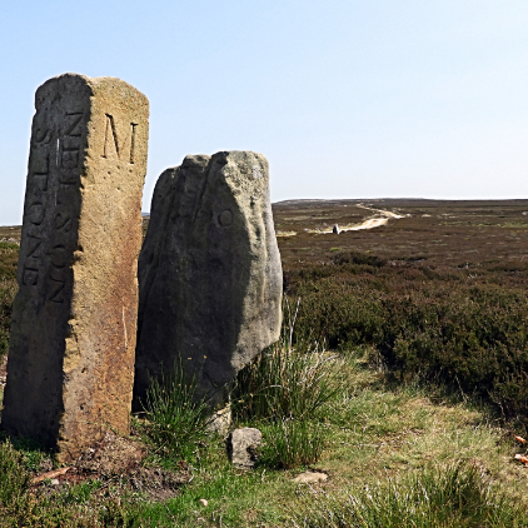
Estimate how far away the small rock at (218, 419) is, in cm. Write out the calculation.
Endpoints: (226, 404), (226, 435)
Real span ≈ 28.0 cm
Apparent span = 435 - 404 = 31 px
Focal length ≈ 630 px
Distance = focal length · real span / apparent span = 630 · 28.0 / 31 = 569.0 cm
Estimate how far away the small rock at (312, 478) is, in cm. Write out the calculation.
Endpoints: (293, 479), (327, 479)
Real span ≈ 27.1 cm
Apparent span = 327 - 293 = 34 px
Distance = focal length · real span / apparent span = 630 · 27.1 / 34 = 502.1 cm
